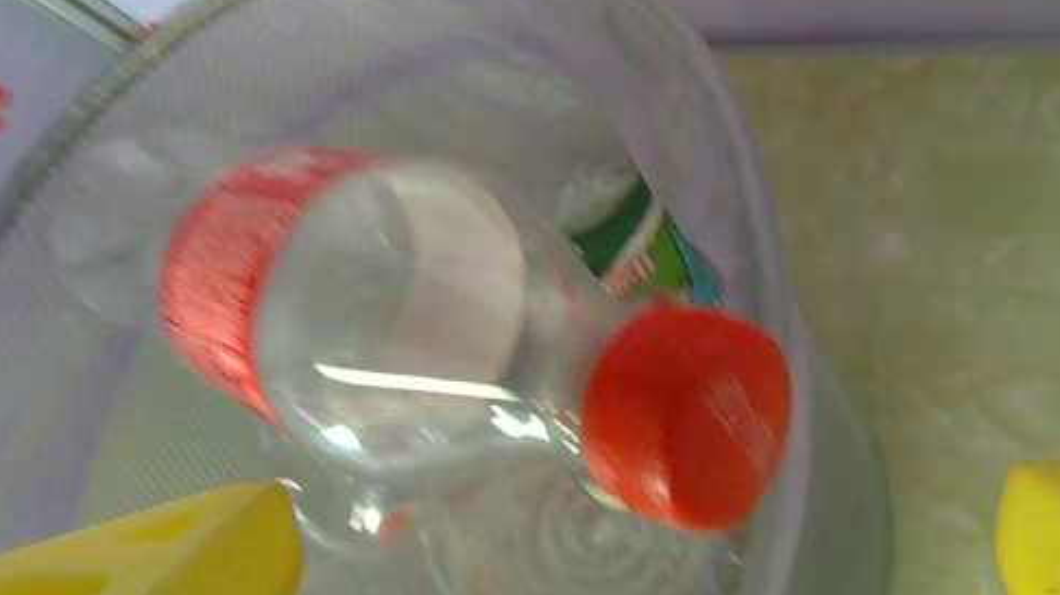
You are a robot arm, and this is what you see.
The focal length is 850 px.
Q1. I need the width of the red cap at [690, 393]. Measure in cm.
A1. Approximately 2.9 centimetres.

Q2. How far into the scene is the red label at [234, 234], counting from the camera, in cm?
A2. Estimated at 16.3 centimetres.

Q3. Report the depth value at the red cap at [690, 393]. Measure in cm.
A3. Close to 11.1 centimetres.

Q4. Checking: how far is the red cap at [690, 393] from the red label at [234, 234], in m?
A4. roughly 0.101 metres

